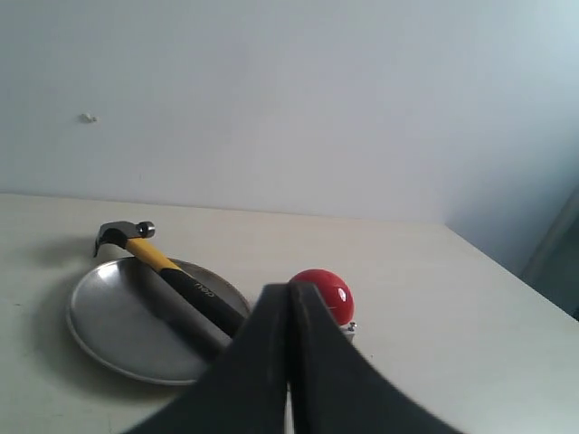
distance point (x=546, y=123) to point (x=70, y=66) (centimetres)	108.2
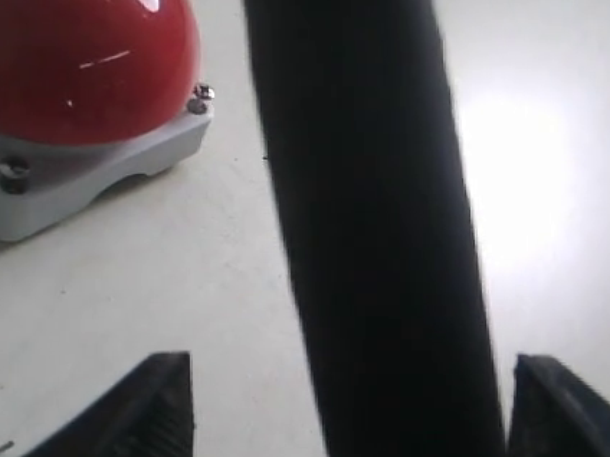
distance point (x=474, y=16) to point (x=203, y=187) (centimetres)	26.6
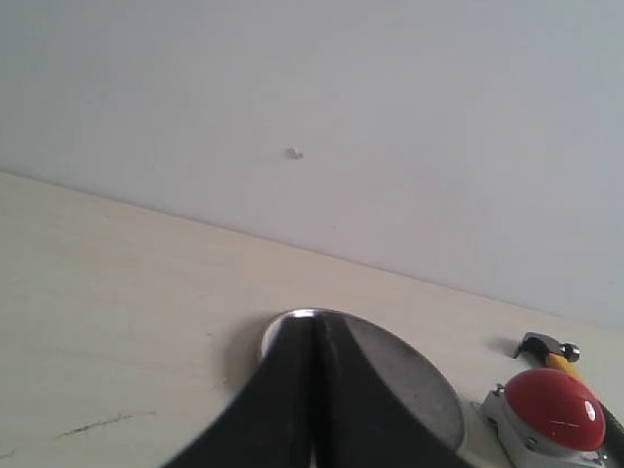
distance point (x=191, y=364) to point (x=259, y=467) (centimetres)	41.1
